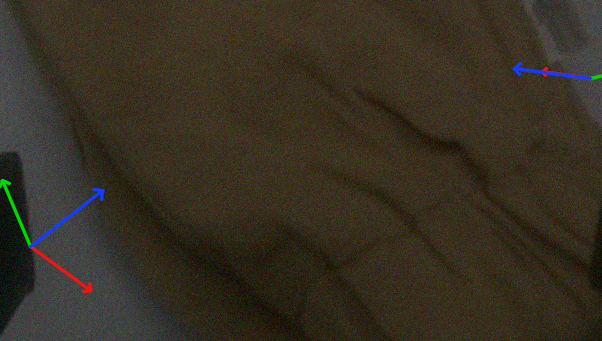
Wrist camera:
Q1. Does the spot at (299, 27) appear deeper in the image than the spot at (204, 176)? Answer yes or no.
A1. Yes.

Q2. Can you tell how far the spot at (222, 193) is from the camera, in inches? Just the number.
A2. 5.7

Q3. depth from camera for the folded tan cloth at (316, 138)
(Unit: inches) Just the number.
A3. 6.5

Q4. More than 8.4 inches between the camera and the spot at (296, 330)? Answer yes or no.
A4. No.

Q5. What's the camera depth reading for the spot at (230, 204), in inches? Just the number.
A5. 5.6

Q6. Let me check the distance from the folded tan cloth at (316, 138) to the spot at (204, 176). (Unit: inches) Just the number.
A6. 1.3

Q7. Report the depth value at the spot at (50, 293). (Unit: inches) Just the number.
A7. 6.1

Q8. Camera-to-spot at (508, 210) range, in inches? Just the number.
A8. 5.7

